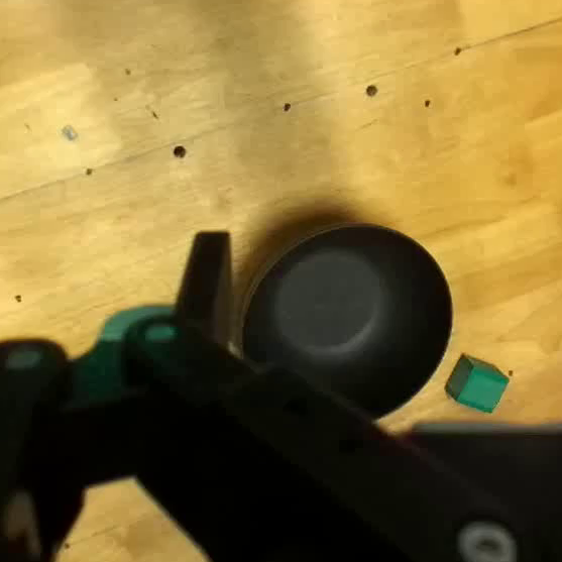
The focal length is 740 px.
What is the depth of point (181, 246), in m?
0.580
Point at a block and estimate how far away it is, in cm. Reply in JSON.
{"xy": [479, 384], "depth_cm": 65.2}
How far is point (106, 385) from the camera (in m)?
0.112
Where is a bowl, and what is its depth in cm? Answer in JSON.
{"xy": [349, 303], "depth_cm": 62.0}
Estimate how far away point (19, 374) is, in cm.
10.2
